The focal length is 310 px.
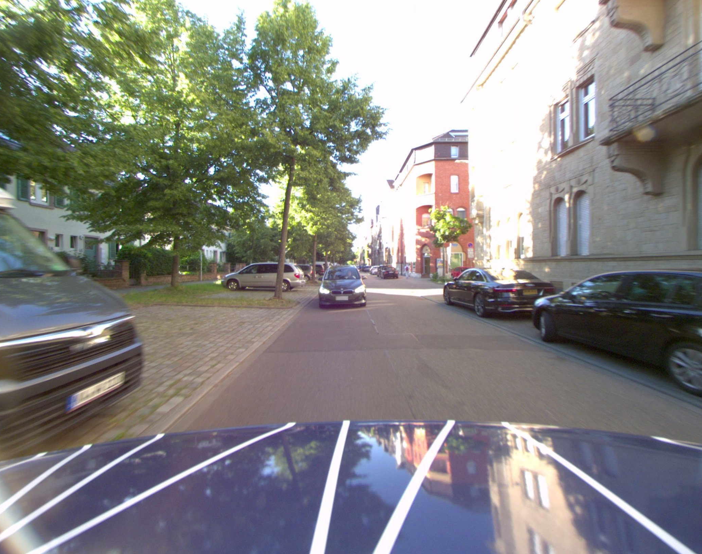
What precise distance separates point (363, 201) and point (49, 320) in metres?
22.2

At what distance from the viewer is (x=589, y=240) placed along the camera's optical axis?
32.5 ft

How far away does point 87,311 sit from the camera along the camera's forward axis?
2948mm

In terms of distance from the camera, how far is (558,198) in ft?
36.0

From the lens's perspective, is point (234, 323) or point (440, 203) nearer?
point (234, 323)

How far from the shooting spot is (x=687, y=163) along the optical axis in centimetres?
679

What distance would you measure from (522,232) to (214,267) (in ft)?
81.4

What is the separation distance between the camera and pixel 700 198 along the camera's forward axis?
265 inches

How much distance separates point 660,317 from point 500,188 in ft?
44.0

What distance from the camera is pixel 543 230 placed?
1186 centimetres

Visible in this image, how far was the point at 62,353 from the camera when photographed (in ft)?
7.75

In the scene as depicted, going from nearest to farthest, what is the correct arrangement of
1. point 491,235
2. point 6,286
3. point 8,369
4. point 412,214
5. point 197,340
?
point 8,369, point 6,286, point 197,340, point 491,235, point 412,214

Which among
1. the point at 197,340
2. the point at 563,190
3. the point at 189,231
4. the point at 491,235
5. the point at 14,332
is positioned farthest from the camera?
the point at 491,235

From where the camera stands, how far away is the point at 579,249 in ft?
33.7

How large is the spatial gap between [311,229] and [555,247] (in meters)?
14.7

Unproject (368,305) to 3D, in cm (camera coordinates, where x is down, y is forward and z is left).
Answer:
(118, 1314, -74)

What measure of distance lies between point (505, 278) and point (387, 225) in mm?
49000

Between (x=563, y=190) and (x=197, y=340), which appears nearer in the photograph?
(x=197, y=340)

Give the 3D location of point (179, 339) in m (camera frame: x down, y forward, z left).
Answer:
(1.40, 6.94, 3.84)

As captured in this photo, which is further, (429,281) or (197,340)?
(429,281)

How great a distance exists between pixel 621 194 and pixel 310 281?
1946 centimetres

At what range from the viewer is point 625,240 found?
8.37 m

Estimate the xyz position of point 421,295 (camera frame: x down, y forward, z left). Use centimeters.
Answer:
(101, 1740, -392)
